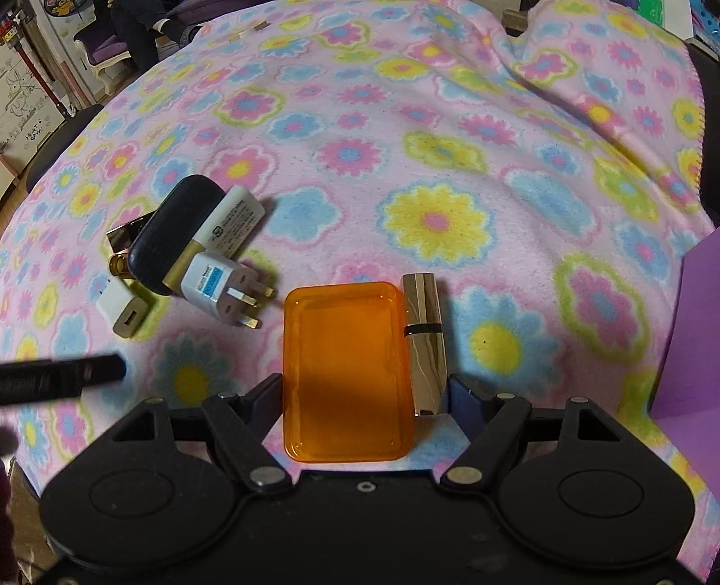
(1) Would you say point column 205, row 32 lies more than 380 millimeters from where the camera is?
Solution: Yes.
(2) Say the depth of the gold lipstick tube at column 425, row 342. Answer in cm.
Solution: The gold lipstick tube at column 425, row 342 sits about 13.6 centimeters away.
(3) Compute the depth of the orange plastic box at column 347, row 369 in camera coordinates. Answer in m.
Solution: It's roughly 0.136 meters from the lens.
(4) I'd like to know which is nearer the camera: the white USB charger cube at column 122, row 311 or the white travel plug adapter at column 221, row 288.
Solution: Pretty sure it's the white travel plug adapter.
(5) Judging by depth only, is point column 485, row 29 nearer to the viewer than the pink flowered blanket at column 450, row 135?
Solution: No.
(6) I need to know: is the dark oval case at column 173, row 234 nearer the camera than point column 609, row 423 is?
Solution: No.
